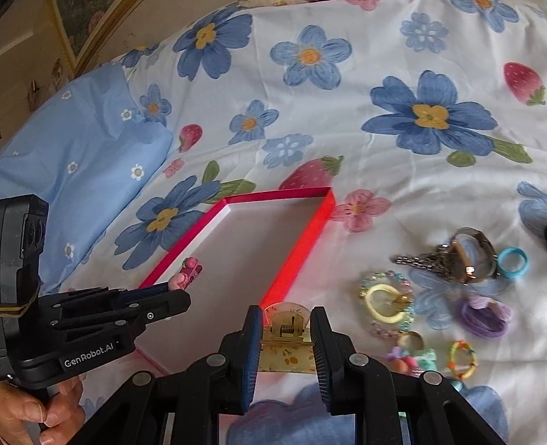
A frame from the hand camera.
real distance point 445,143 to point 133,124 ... 0.966 meters.
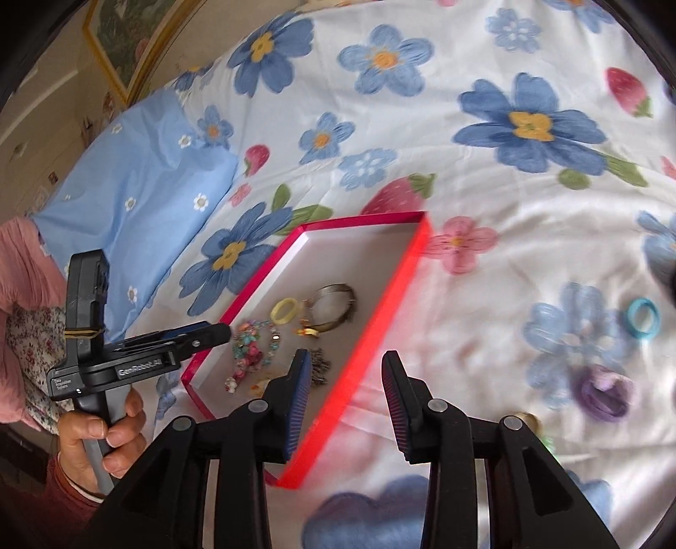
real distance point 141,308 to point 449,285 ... 0.693 meters.
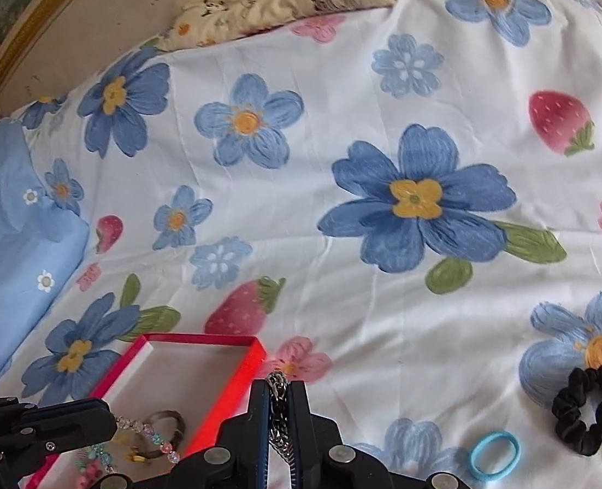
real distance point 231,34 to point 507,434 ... 0.667 meters.
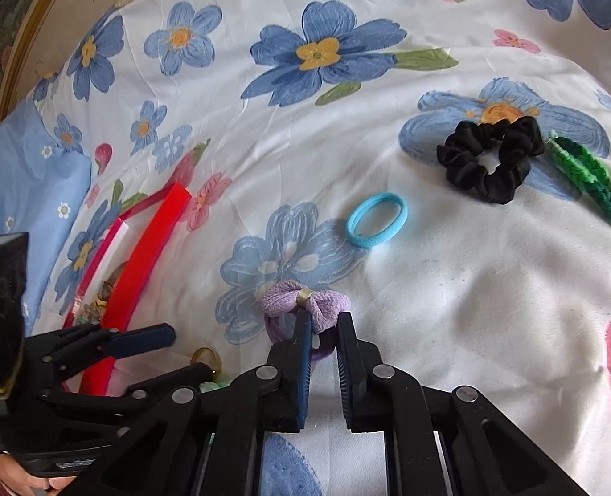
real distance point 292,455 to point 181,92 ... 0.630 meters.
